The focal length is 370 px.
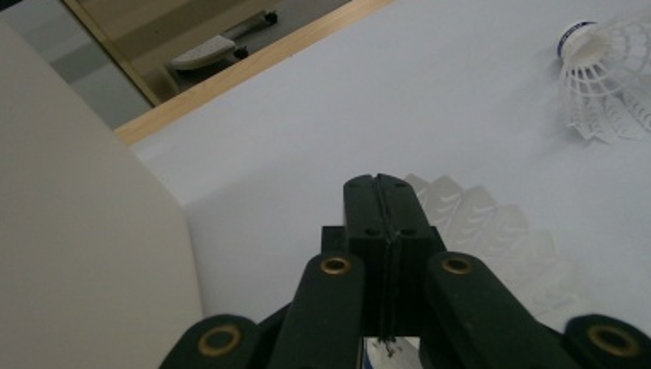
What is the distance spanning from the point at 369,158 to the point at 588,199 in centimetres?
11.5

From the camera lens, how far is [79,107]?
0.563 ft

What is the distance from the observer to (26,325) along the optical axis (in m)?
0.087

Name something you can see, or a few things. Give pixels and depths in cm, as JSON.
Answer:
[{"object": "feathers", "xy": [495, 237], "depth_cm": 16.5}]

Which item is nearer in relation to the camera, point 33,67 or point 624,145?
point 33,67

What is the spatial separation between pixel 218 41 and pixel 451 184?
1.822 m

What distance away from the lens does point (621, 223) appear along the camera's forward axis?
152 millimetres

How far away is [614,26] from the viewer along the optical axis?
0.182 meters

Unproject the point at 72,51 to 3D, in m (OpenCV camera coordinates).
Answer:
(-0.761, -0.398, 1.126)

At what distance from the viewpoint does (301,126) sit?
0.897 ft

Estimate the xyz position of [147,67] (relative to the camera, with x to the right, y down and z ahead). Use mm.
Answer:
(-600, -395, 1256)

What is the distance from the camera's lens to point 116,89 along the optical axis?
4.066ft

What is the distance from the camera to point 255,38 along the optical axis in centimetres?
189.8

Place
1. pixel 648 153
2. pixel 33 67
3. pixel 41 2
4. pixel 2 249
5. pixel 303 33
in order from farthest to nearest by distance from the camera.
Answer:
1. pixel 41 2
2. pixel 303 33
3. pixel 648 153
4. pixel 33 67
5. pixel 2 249

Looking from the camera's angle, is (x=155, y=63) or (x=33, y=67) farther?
(x=155, y=63)

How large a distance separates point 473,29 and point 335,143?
0.468 ft

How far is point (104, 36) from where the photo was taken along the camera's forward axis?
1.148 meters

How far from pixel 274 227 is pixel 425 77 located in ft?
0.490
